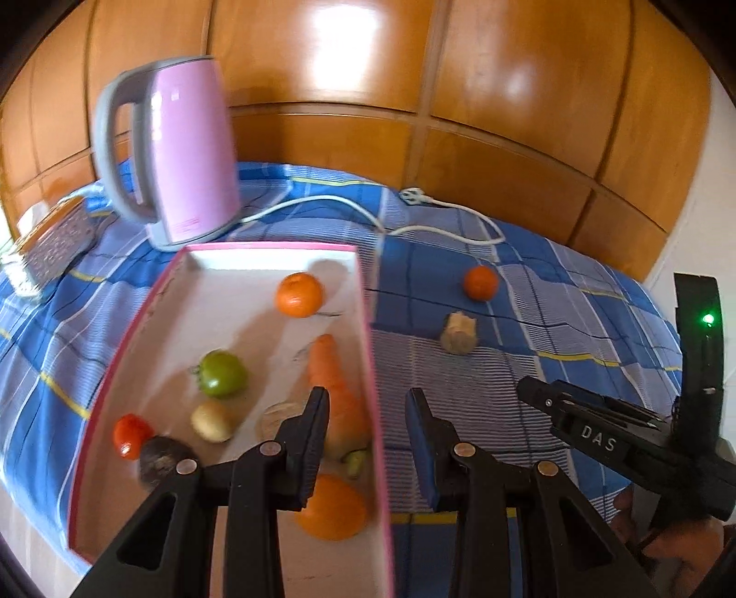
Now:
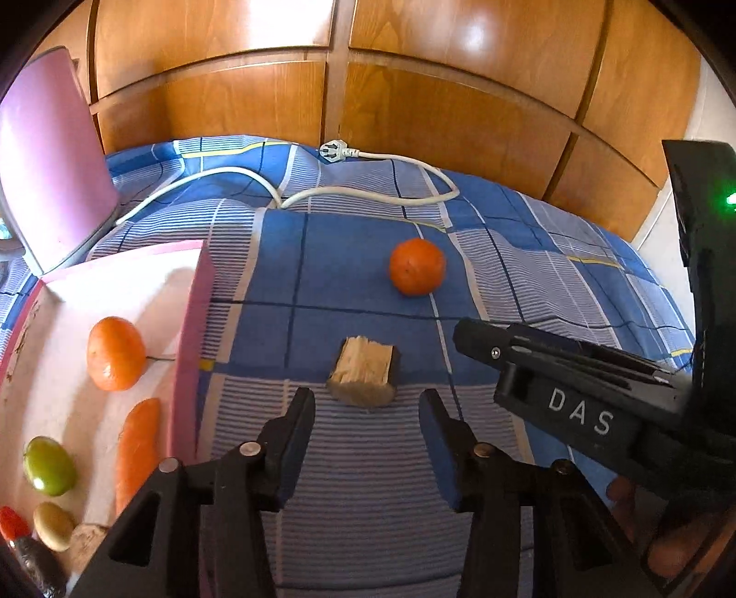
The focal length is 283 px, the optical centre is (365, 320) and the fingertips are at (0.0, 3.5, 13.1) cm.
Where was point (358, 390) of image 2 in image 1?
[457, 341]
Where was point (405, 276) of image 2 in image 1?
[475, 287]
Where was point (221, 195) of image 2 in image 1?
[339, 217]
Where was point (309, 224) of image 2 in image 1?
[414, 250]
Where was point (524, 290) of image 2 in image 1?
[546, 307]
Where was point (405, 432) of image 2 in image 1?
[481, 370]
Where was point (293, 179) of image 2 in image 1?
[388, 215]
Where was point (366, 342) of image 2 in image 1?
[461, 315]
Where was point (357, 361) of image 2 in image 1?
[459, 322]
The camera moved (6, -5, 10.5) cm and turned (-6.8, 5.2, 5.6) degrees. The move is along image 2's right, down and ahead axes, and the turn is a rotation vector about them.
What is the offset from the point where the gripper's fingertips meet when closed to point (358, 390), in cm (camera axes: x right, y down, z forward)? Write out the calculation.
In image 1: (457, 341)
Lens distortion: small
With the camera's turn undone = (457, 341) rotated by (6.8, -5.2, -5.6) degrees = (429, 300)
Disparity in y = 300 - 390 = -90 px
Pixels from centre = 300 - 320 = -20 px
Depth = (focal length * move down - pixels from centre * move ahead) / disparity = (283 * (-5) - (-20) * 10.5) / (-90) = (-1415 - (-210)) / (-90) = -1205 / (-90) = 13.4 cm
Right of the camera = (x - centre x) * depth / focal length = (358 - 365) * 13.4 / 283 = -0.3 cm
Down from the camera = (y - centre y) * depth / focal length = (390 - 320) * 13.4 / 283 = 3.3 cm
Offset = (right, down, depth) - fingertips = (-0.3, 3.3, 13.4) - (0.0, 3.5, 13.1) = (-0.3, -0.2, 0.3) cm
Is that point where the fingertips would close? yes
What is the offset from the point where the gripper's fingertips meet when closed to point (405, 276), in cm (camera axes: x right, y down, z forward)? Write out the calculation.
In image 1: (475, 287)
Lens distortion: too large to triangulate
Depth by eye: about 18.2 cm
Right of the camera = (x - centre x) * depth / focal length = (405 - 365) * 18.2 / 283 = 2.6 cm
Down from the camera = (y - centre y) * depth / focal length = (276 - 320) * 18.2 / 283 = -2.8 cm
Offset = (right, down, depth) - fingertips = (2.6, -2.8, 18.2) - (0.0, 3.5, 13.1) = (2.6, -6.3, 5.1) cm
Is that point where the fingertips would close? no
